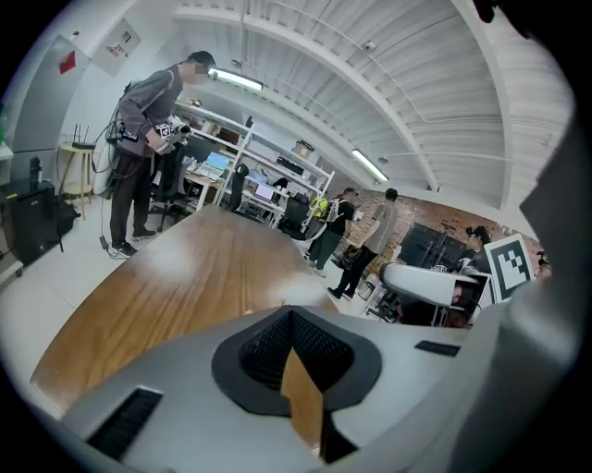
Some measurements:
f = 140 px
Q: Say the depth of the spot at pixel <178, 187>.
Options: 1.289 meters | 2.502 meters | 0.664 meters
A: 1.289 meters
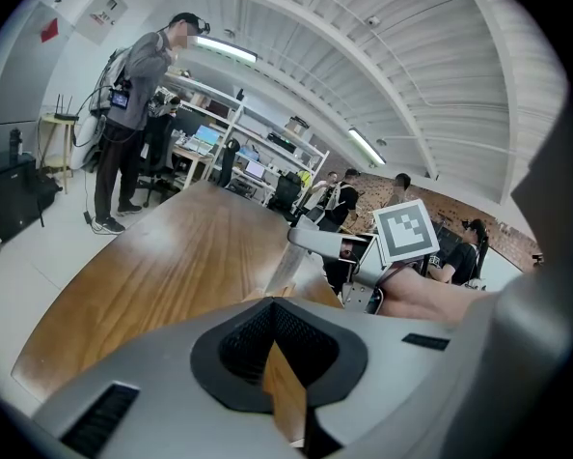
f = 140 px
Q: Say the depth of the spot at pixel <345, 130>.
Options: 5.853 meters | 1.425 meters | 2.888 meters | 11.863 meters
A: 2.888 meters
